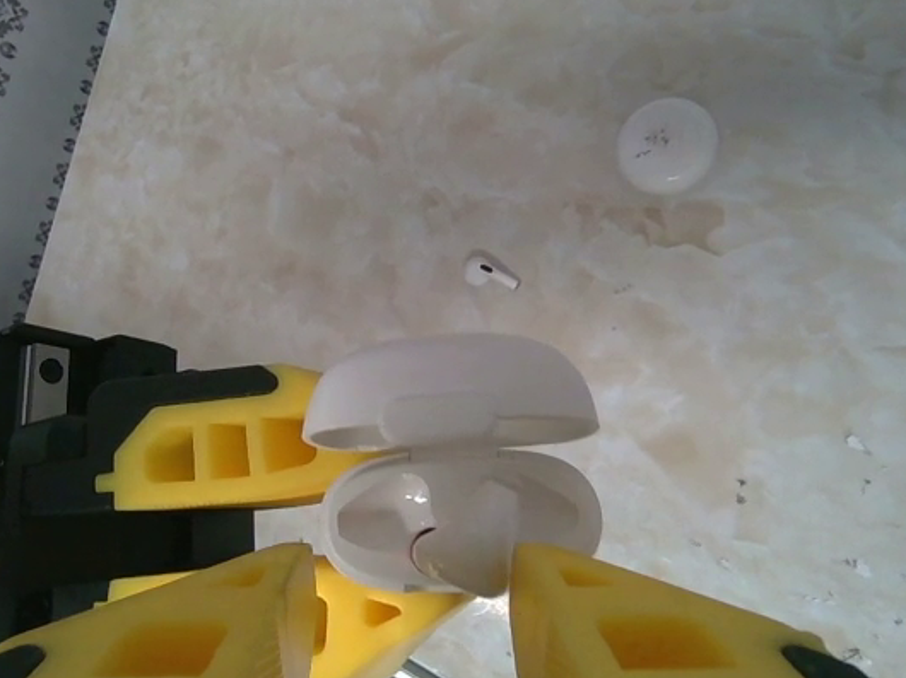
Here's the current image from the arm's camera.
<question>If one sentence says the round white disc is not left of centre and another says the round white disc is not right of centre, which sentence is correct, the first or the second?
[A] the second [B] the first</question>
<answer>[B]</answer>
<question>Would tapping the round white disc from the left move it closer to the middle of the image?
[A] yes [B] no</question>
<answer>[B]</answer>
